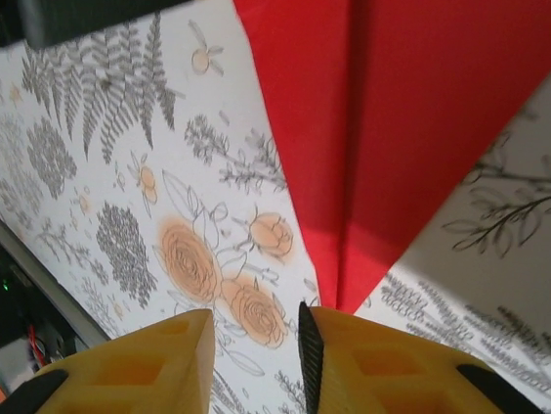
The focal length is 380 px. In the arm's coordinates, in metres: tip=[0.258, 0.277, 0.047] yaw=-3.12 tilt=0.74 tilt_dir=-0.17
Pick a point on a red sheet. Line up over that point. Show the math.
Red sheet: at (444, 36)
Where the gripper would land: (334, 265)
Offset right in the image ≈ 0.024 m
Offset up in the image ≈ 0.065 m
Image right, in the arm's axes = (cos(yaw), sin(yaw)) = (cos(-3.12), sin(-3.12)) = (-1.000, -0.022)
Image up, in the arm's axes = (-sin(yaw), cos(yaw)) = (0.022, -1.000)
Move = offset right × image right + offset up × image up = 0.024 × (-1.000, -0.022) + 0.065 × (0.022, -1.000) = (-0.023, -0.066) m
Goal = tip + move = (0.258, 0.277) + (-0.023, -0.066) = (0.235, 0.211) m
Length of the move = √((-0.023)² + (-0.066)²) = 0.070 m
Lined up before the move (within 0.02 m)? 0.070 ≥ 0.02, so no
